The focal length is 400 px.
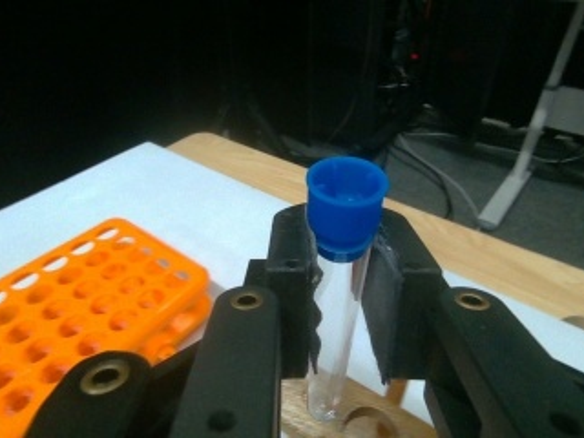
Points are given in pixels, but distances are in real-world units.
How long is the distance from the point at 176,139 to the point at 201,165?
106.9 cm

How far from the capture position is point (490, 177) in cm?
162.9

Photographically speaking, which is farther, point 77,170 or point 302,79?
point 302,79

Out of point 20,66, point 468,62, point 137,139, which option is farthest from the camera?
point 468,62

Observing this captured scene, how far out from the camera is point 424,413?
25.1cm

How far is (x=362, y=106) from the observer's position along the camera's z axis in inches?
58.91

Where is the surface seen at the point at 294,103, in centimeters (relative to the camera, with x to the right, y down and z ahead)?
(1.1, -44.1, 150.8)

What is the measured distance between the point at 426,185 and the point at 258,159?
1.195 m

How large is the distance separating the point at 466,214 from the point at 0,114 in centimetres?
148.1

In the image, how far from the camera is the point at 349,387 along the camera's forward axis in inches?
7.08

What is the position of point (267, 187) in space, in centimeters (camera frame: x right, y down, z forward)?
(-3.1, -4.0, 50.2)

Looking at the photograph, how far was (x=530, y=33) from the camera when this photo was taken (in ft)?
5.510

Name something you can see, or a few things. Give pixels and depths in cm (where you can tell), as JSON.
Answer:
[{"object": "blue cap", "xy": [347, 205]}, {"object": "wooden rack", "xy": [365, 420], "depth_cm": 16.9}]

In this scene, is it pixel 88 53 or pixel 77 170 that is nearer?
pixel 88 53

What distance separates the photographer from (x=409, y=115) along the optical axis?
1.965 metres

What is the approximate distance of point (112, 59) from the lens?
1232 mm

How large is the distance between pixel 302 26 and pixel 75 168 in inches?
34.61

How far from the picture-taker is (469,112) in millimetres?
1559
